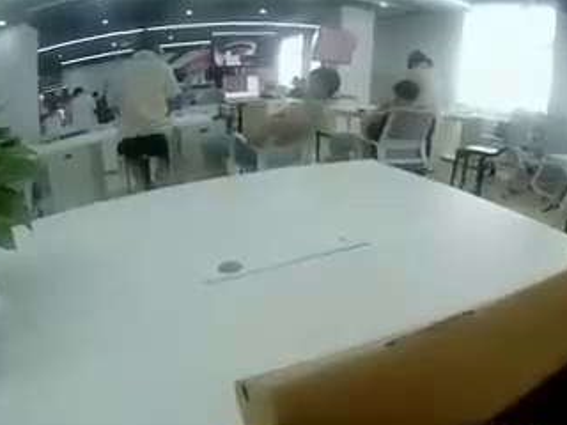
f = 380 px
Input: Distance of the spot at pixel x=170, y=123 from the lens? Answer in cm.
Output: Approximately 257 cm.
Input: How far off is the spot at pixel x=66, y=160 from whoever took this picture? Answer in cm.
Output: Approximately 266 cm.
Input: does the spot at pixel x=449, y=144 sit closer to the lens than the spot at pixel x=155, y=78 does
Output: No.
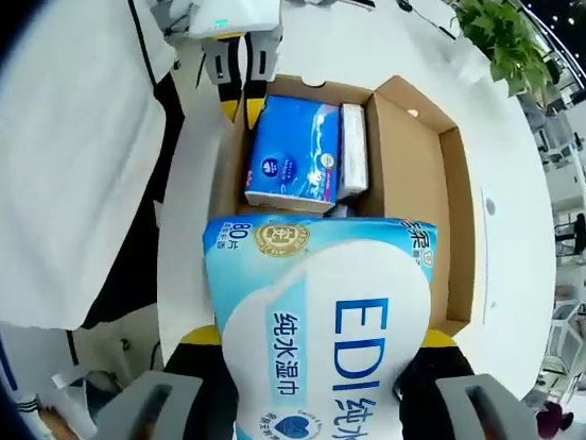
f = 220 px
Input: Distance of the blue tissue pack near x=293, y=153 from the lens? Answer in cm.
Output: Approximately 23 cm.
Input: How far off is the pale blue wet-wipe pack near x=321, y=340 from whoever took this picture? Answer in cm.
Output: Approximately 6 cm.
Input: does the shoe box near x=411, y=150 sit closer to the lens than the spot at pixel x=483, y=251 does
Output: Yes.
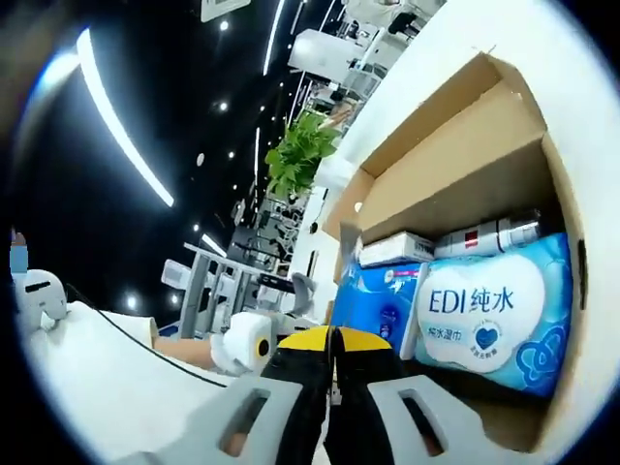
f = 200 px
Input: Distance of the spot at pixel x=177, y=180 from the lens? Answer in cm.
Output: Approximately 233 cm.
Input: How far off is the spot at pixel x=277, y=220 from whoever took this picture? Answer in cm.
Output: Approximately 523 cm.
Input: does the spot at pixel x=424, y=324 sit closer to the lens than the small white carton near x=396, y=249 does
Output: Yes.
